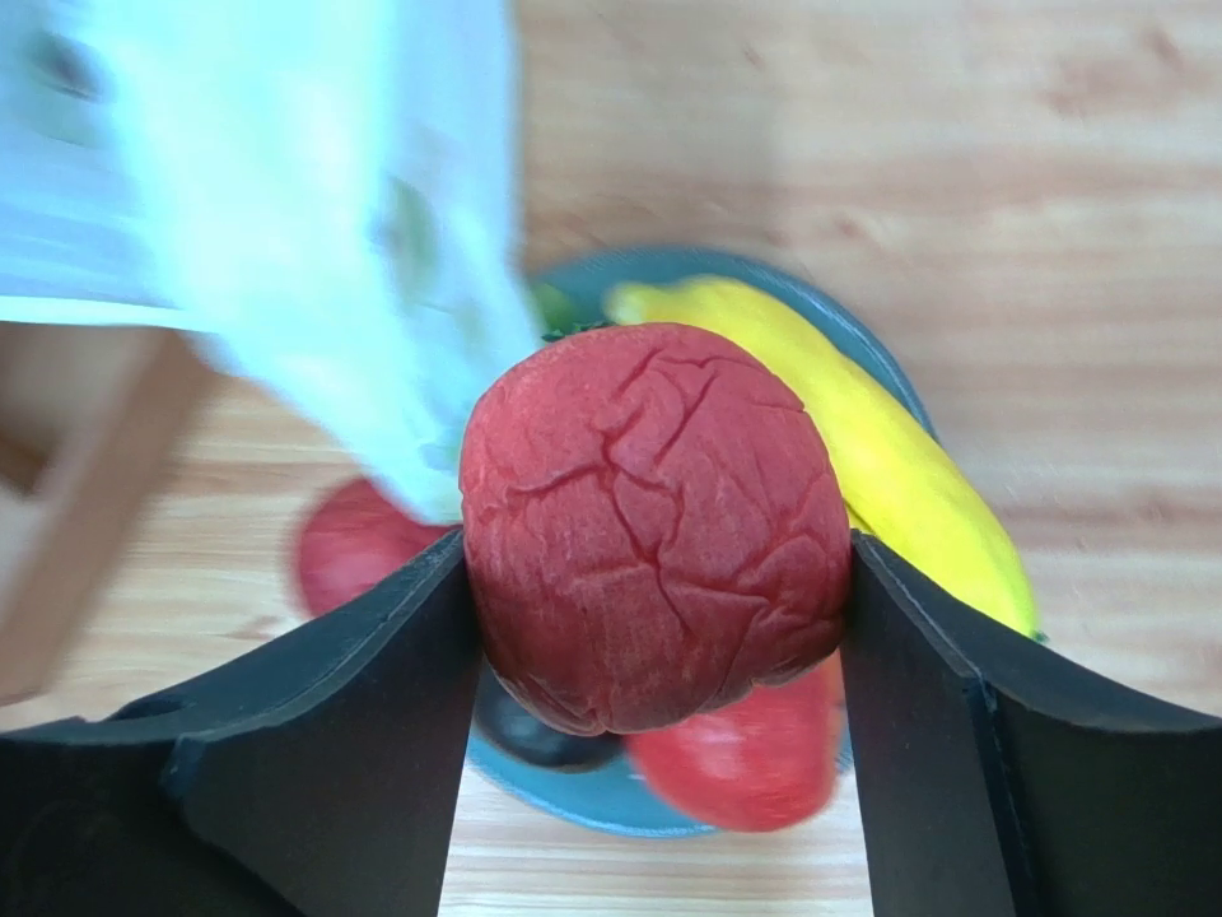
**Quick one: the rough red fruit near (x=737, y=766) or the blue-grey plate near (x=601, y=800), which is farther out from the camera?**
blue-grey plate

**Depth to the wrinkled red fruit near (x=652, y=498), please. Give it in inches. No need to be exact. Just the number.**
5

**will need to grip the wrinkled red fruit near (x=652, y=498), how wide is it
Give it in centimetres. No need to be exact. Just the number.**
6

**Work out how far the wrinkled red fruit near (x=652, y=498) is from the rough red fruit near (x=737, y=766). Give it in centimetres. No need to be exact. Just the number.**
15

